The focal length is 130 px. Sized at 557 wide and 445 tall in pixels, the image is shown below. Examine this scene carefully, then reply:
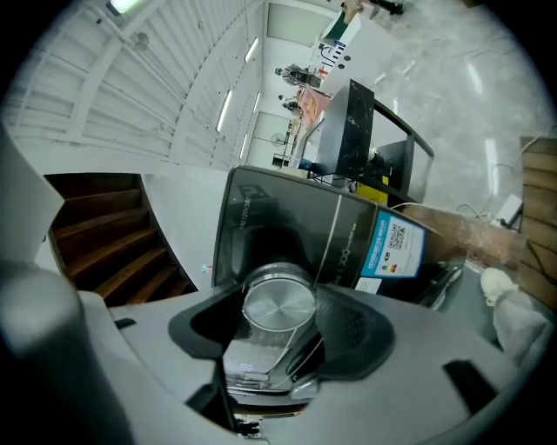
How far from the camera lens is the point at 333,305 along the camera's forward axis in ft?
0.233

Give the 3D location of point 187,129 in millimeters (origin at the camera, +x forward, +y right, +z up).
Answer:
(1940, -1760, 1748)

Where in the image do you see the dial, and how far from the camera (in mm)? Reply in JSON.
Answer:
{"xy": [278, 303], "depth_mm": 93}

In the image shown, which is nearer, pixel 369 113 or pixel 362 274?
pixel 362 274

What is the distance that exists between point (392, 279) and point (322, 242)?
10.8 centimetres

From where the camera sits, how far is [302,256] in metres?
0.107

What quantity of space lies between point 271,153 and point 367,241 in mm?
5947

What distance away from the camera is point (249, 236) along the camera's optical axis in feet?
0.341

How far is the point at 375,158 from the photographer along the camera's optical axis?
799 mm

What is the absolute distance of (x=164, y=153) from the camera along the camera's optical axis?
1.645 metres

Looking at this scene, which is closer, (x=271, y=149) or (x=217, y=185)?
(x=217, y=185)

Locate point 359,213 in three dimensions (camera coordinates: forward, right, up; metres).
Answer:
(0.107, 0.072, 0.005)

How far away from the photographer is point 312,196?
0.103m

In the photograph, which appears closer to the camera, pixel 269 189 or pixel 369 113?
pixel 269 189

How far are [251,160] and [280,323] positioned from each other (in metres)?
5.839

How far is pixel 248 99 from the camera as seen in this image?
405.9 cm

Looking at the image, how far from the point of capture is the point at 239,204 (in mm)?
101

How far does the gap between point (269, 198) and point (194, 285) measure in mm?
2109
